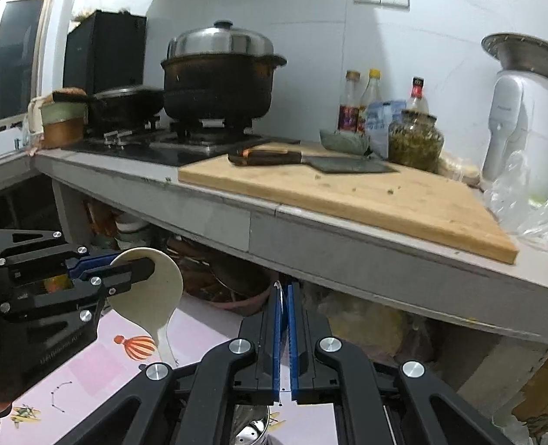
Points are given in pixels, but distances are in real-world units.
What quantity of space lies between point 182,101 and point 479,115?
79.8 cm

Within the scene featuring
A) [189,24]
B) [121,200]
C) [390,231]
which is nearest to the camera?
[390,231]

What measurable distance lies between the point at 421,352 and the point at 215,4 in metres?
1.365

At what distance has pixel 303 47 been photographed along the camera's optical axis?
2.421 feet

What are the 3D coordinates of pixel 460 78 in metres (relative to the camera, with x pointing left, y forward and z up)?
(-0.533, 0.547, 0.421)

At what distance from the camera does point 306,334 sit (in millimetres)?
87

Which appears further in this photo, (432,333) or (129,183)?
(432,333)

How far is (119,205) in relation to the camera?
1.549ft

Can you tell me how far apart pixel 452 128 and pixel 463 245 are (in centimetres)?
58.3

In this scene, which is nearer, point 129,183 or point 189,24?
point 129,183

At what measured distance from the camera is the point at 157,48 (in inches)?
39.46

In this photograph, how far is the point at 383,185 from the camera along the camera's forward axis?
14.20 inches

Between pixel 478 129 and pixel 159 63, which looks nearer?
pixel 478 129

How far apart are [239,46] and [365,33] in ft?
1.379

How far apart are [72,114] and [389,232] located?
45.11 inches

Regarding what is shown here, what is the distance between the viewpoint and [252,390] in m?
0.067

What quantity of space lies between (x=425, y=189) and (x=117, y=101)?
2.847ft

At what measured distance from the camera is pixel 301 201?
298 millimetres

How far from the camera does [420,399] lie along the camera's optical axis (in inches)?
1.99

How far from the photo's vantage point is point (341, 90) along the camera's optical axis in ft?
2.411

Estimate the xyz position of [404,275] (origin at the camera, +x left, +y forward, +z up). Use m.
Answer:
(-0.137, 0.252, -0.056)

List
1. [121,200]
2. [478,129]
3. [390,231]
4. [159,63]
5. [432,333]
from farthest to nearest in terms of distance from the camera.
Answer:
1. [159,63]
2. [478,129]
3. [432,333]
4. [121,200]
5. [390,231]

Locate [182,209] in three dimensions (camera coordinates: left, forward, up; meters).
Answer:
(0.134, 0.376, 0.020)
